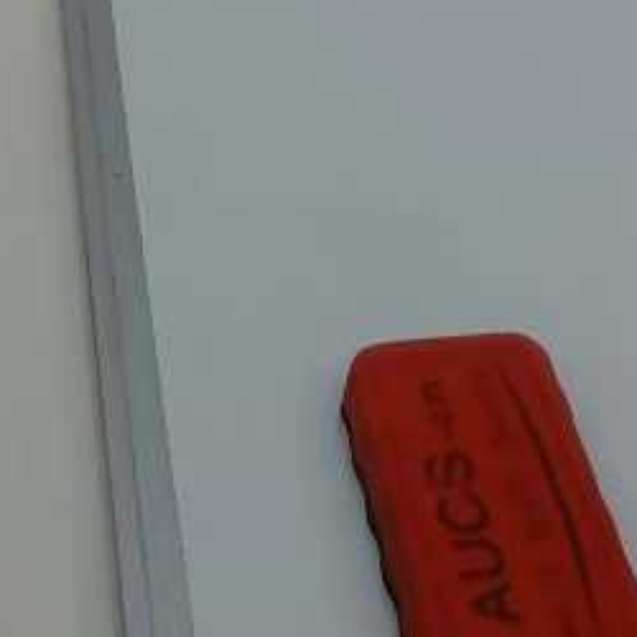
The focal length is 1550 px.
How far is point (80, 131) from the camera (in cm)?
51.7
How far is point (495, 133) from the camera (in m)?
0.523
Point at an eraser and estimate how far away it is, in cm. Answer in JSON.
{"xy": [498, 533], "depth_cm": 39.8}
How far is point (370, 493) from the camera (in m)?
0.415
